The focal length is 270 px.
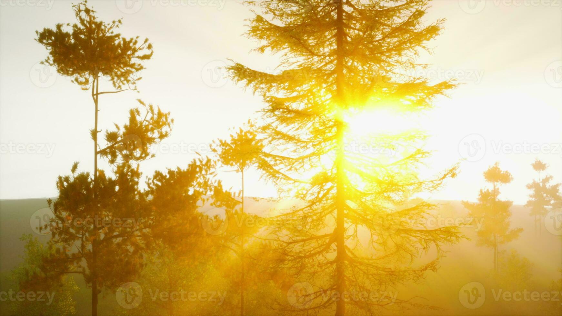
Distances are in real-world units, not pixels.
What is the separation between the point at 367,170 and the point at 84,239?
10.1 meters

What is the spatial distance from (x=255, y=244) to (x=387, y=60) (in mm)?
10531

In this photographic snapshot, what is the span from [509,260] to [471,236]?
30749 mm

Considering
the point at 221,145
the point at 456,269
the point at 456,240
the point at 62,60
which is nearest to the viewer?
the point at 456,240

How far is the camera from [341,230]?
817cm

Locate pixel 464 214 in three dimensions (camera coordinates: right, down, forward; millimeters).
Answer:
(49633, 15322, 73625)

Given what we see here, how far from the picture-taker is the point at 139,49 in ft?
37.1

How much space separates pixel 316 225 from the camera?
328 inches

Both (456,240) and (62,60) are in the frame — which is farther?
(62,60)

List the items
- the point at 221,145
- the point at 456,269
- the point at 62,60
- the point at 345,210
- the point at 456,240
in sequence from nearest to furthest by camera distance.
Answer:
the point at 456,240 < the point at 345,210 < the point at 62,60 < the point at 221,145 < the point at 456,269

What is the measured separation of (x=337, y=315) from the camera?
25.5 ft

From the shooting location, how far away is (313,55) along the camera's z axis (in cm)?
870

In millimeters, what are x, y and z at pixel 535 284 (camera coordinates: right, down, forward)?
(33280, 16609, 35594)

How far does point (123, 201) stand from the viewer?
10.2 m

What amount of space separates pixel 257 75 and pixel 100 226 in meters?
7.87

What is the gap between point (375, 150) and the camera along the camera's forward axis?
807cm

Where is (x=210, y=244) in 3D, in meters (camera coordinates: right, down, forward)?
(-3.48, 4.24, 13.36)

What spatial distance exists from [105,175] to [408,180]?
1055cm

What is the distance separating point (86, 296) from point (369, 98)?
148 ft

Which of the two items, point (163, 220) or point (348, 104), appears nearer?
point (348, 104)

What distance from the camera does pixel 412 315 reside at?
29094 millimetres

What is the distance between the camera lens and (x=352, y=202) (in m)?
8.92

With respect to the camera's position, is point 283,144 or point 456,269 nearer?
point 283,144
